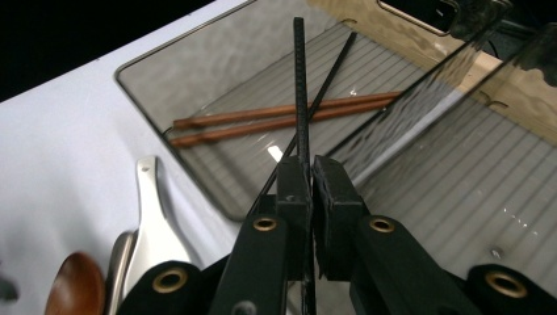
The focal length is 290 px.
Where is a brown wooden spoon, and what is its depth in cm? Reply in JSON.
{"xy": [76, 298], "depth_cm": 17.8}
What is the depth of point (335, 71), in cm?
28.7
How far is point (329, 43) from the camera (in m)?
0.315
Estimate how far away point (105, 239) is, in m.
0.217
